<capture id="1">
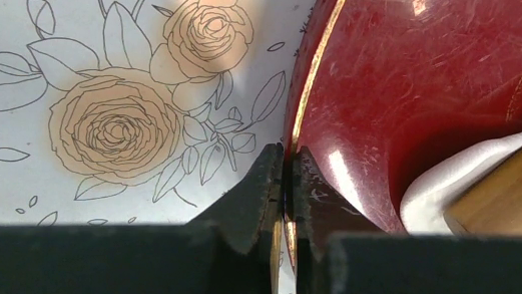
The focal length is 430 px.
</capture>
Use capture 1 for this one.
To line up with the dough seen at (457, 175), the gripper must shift right.
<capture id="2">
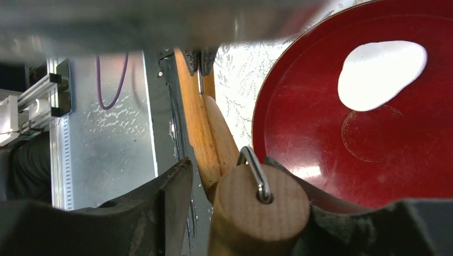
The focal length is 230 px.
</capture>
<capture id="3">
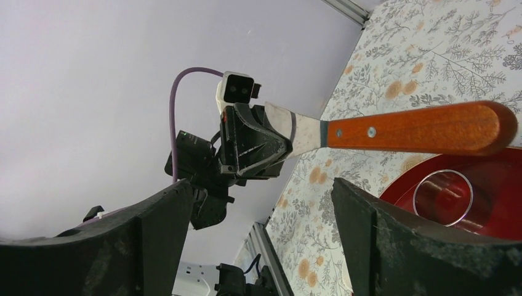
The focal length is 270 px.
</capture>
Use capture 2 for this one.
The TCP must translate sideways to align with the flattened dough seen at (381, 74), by 180 mm right.
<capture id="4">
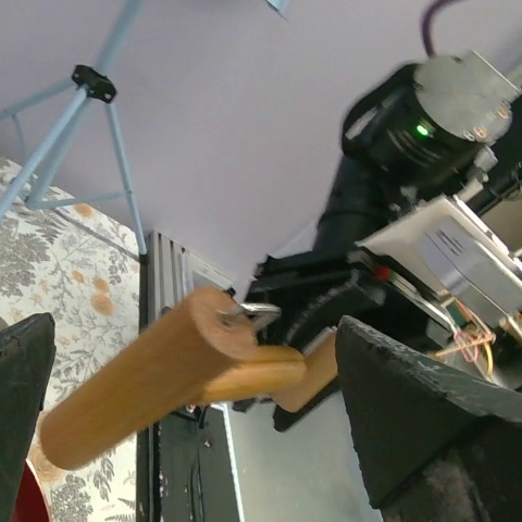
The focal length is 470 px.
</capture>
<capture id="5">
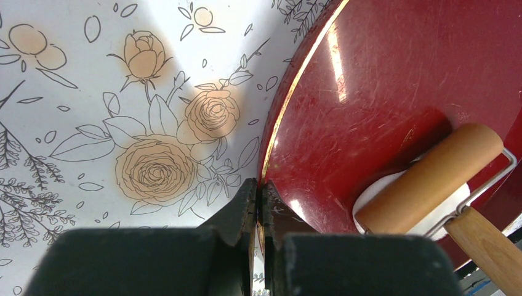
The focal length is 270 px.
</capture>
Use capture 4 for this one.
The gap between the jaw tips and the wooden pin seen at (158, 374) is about 29 mm.
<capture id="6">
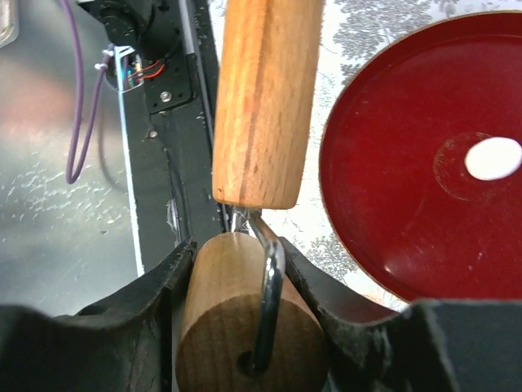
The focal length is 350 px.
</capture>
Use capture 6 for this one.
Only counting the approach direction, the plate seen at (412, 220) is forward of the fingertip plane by 135 mm.
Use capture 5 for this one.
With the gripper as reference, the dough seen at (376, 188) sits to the right.
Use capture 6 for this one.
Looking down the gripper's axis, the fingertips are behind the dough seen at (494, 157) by 155 mm.
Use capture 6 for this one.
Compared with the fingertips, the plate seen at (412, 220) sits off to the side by 180 mm right.
